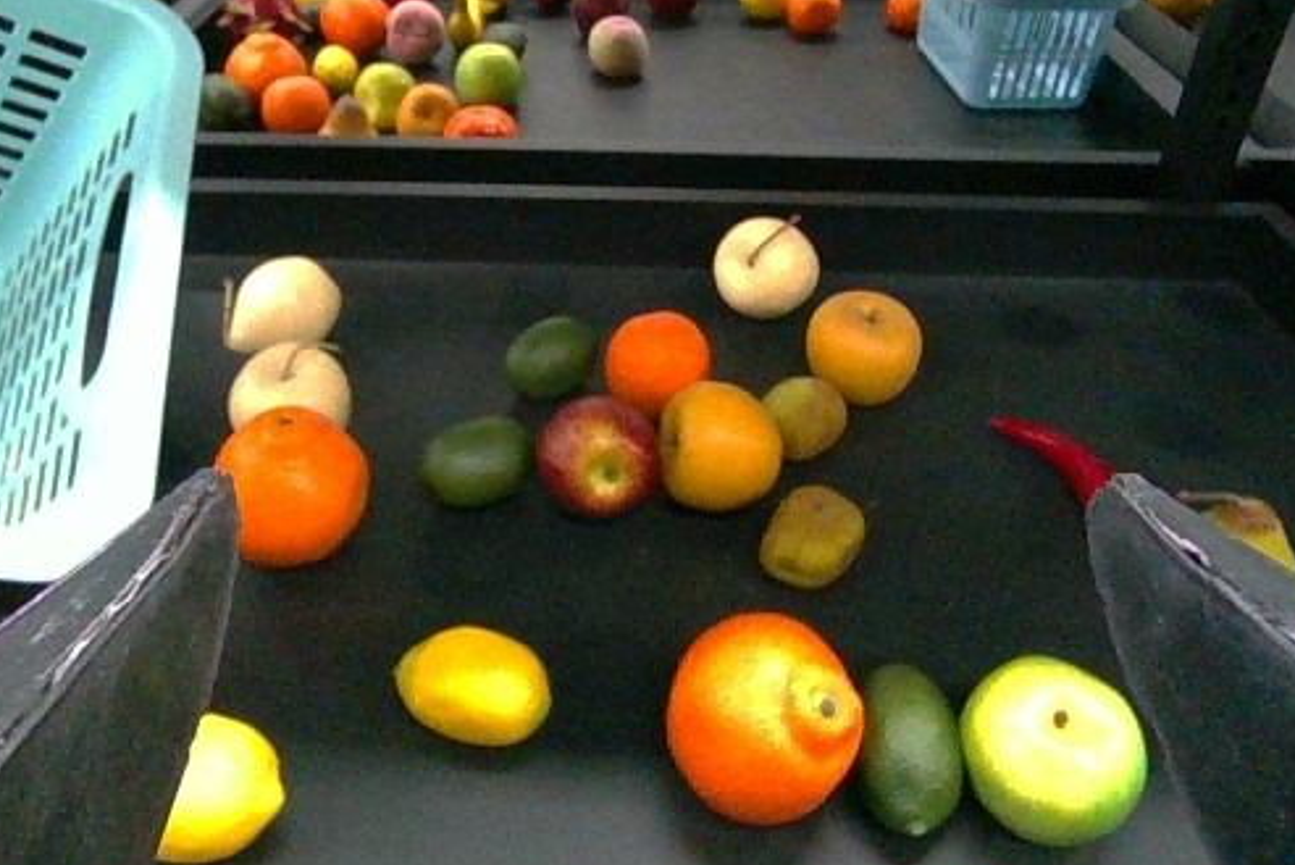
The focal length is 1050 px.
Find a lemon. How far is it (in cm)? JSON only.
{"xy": [474, 684], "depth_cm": 55.9}
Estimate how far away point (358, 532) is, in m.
0.702
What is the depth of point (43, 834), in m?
0.070
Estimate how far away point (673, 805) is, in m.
0.532
